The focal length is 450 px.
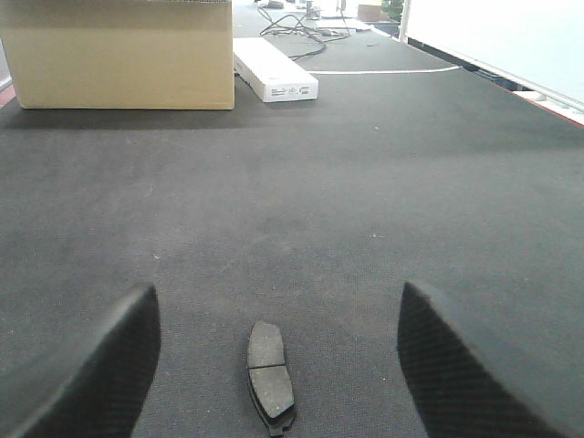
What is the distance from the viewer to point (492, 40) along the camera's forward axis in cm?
134.5

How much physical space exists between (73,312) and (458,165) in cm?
63.9

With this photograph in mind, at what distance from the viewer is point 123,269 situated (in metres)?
0.511

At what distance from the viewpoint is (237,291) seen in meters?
0.484

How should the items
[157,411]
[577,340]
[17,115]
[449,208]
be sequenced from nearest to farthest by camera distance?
1. [157,411]
2. [577,340]
3. [449,208]
4. [17,115]

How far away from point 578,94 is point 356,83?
524mm

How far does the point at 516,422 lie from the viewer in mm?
71

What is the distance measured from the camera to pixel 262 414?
1.165 ft

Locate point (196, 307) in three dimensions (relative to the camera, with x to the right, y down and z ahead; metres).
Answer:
(-0.086, 0.111, 0.462)

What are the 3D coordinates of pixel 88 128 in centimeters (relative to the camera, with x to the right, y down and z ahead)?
(-37.4, -13.8, 88.6)

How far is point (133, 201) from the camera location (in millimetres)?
645

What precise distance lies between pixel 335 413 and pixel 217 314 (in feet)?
0.496

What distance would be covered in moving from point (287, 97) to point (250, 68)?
156 millimetres

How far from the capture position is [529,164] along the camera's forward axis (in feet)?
2.630

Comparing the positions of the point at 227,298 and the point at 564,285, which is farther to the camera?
the point at 564,285

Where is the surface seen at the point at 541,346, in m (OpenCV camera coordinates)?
(0.248, 0.140, 0.432)

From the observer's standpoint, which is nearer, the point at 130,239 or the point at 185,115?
the point at 130,239

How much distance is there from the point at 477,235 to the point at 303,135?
408 millimetres

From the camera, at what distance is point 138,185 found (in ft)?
2.257

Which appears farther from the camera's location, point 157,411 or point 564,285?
point 564,285

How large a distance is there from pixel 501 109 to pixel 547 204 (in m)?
0.472

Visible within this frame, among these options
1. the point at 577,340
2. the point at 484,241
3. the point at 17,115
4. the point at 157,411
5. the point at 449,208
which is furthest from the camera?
the point at 17,115

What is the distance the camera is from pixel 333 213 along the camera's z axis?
63.3 cm
